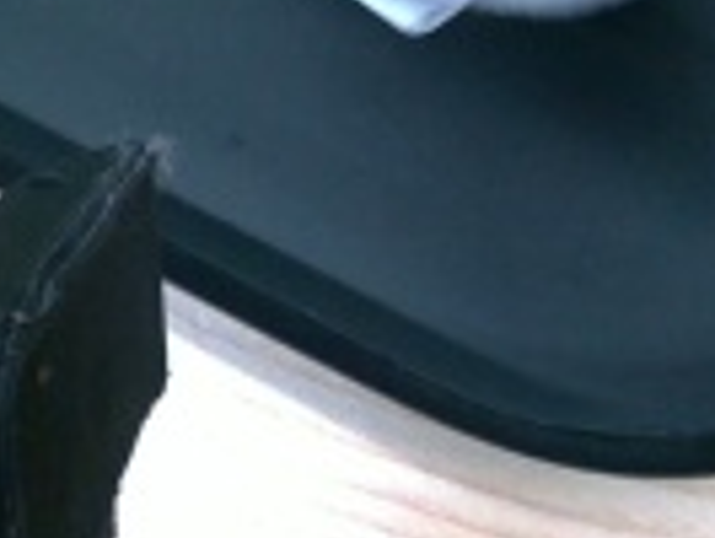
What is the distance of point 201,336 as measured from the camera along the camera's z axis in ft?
0.748

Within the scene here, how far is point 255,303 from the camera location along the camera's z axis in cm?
22.4

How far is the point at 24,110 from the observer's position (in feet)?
0.749

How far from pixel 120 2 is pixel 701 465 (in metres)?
0.139

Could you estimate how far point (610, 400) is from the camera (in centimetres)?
21.7

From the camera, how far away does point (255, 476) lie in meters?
0.228

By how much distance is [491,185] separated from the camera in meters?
0.218

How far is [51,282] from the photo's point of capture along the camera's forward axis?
81 millimetres

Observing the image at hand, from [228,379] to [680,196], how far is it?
9.2 centimetres

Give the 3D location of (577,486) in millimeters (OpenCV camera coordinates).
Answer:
(42, 41, 221)

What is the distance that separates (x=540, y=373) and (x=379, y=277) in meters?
0.035

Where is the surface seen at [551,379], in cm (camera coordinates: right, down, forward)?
(3.6, 2.0, 21.8)

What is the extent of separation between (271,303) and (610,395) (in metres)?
0.066

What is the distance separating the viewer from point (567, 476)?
221mm

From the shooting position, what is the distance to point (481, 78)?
0.218 meters

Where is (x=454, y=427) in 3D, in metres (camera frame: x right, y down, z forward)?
(0.018, 0.029, 0.215)

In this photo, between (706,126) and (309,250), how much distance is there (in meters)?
0.078
